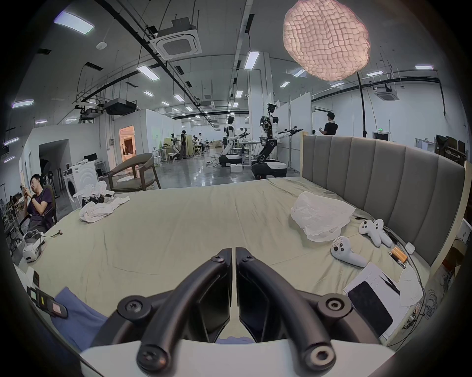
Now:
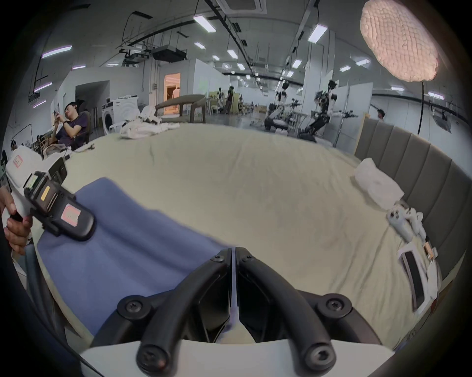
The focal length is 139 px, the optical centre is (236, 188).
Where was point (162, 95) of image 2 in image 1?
[120, 150]
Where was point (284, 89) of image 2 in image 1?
[230, 124]
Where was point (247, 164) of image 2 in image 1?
[177, 245]
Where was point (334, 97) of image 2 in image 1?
[276, 120]
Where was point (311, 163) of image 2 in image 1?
[244, 218]
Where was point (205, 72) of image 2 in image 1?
[156, 120]
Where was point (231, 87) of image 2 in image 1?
[183, 131]
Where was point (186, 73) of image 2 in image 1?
[139, 124]
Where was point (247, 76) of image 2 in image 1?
[197, 116]
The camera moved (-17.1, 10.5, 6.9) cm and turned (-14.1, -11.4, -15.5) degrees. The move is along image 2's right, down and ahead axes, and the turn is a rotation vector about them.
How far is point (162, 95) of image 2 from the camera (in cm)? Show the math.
Match in image 1: (120, 150)
Lens distortion: too large to triangulate
Depth ≈ 565.8 cm
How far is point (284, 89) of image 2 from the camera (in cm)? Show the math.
Match in image 1: (230, 124)
Lens distortion: too large to triangulate
Depth ≈ 315.1 cm
